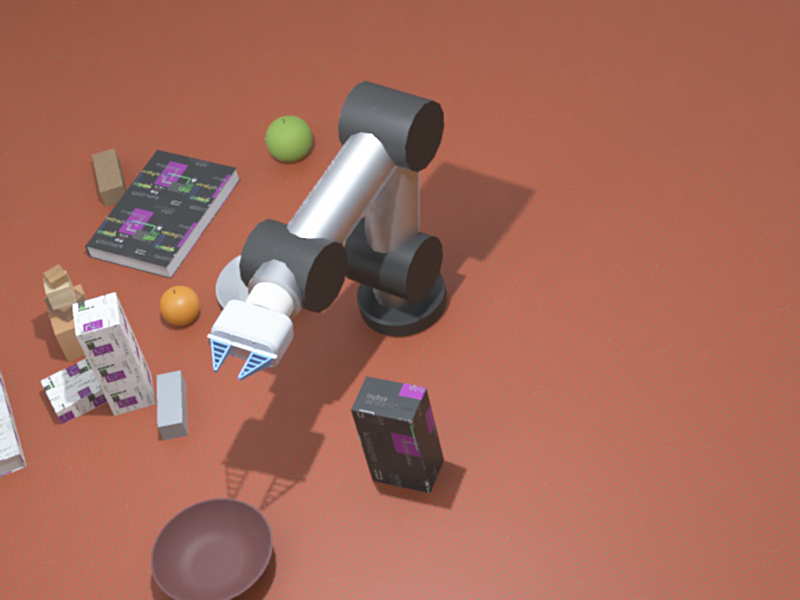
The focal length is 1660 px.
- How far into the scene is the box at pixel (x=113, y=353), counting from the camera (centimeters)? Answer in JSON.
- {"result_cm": 249}
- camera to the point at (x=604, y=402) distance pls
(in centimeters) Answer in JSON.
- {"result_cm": 245}
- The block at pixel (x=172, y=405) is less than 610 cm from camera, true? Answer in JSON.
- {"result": true}
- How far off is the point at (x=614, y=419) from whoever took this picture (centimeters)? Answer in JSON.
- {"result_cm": 243}
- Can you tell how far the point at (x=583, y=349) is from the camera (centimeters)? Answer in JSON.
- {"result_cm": 253}
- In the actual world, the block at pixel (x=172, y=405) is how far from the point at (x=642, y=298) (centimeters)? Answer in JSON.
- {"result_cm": 74}
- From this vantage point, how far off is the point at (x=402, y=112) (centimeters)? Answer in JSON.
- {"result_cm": 237}
